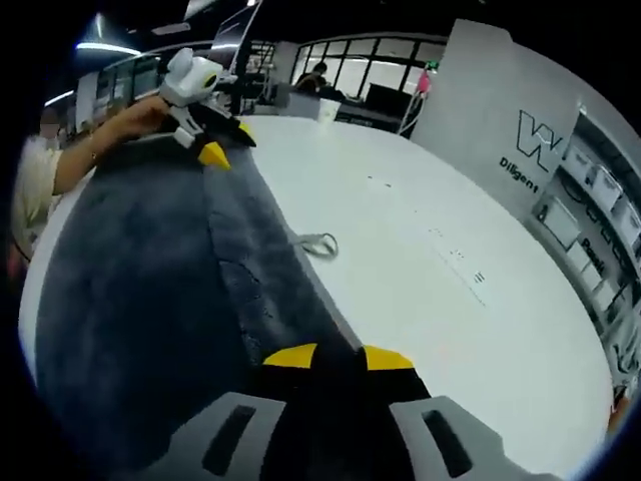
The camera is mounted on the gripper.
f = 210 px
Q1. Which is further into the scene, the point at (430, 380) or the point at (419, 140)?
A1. My answer is the point at (419, 140).

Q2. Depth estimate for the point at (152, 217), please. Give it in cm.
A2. Looks like 15.7 centimetres.

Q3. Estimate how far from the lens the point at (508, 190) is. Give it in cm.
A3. 162.5 centimetres from the camera.

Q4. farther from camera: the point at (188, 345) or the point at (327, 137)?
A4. That's the point at (327, 137).

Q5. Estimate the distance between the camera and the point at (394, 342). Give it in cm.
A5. Roughly 13.8 centimetres from the viewpoint.

